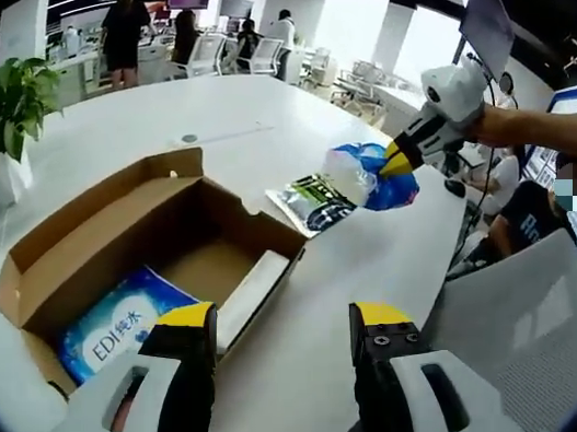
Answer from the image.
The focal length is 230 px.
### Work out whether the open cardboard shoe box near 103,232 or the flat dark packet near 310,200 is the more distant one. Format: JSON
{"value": "flat dark packet"}

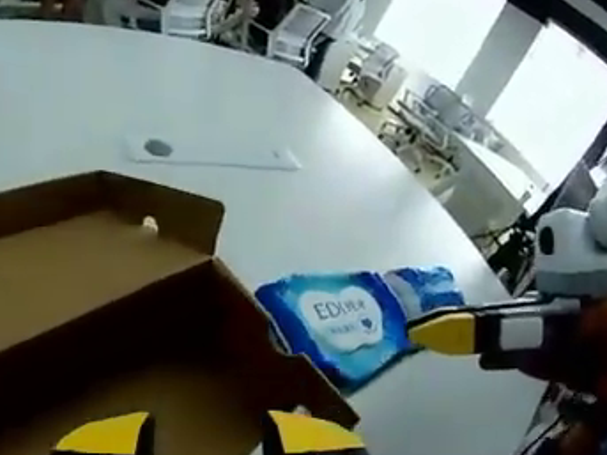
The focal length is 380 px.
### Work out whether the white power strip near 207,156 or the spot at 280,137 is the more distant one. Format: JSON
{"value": "spot at 280,137"}

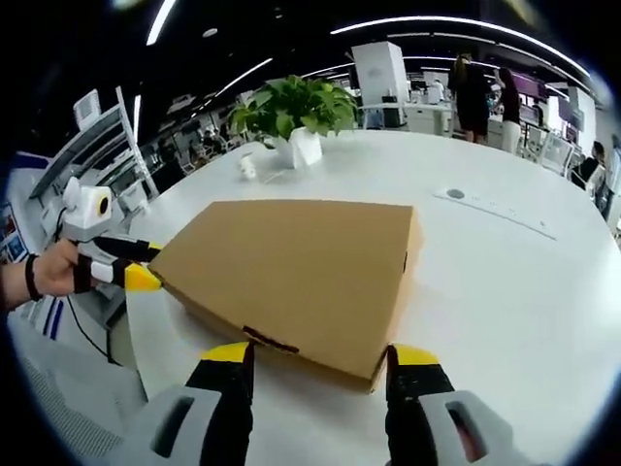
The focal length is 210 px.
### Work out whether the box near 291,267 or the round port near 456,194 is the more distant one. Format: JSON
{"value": "round port"}

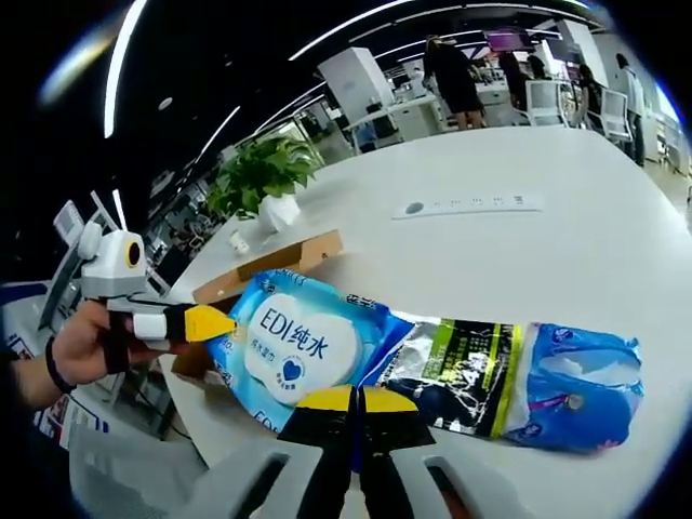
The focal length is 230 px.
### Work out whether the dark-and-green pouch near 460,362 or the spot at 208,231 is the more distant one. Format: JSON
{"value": "spot at 208,231"}

